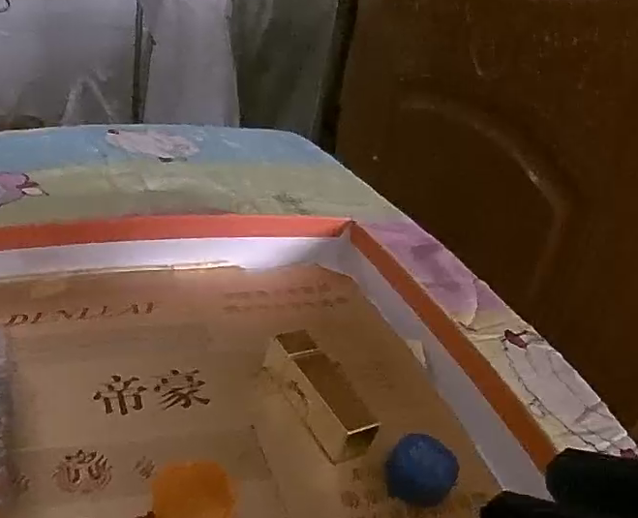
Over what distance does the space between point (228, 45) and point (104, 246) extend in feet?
4.05

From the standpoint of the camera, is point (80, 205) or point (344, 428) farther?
point (80, 205)

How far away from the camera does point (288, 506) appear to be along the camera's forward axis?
0.669 ft

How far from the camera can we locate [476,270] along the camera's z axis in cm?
84.2

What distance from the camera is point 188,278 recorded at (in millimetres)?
329

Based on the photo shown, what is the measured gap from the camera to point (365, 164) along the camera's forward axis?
45.04 inches

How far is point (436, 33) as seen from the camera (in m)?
0.91

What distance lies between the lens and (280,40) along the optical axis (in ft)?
5.24

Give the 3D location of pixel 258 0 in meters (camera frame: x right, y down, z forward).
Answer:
(-0.125, -0.791, 1.691)

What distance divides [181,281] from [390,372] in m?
0.12

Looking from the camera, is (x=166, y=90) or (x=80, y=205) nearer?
(x=80, y=205)

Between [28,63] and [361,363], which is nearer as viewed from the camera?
[361,363]

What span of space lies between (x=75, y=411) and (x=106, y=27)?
197.4 cm

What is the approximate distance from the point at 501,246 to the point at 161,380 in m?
0.64

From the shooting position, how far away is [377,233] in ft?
1.51

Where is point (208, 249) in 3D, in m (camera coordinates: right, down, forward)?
(-0.063, -0.006, 0.342)

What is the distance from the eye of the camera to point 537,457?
234mm

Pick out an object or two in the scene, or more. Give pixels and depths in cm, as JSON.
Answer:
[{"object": "orange cap", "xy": [195, 499], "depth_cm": 18.4}, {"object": "gold box", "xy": [330, 397], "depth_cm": 23.7}, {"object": "blue cap", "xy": [422, 467], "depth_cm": 22.4}]
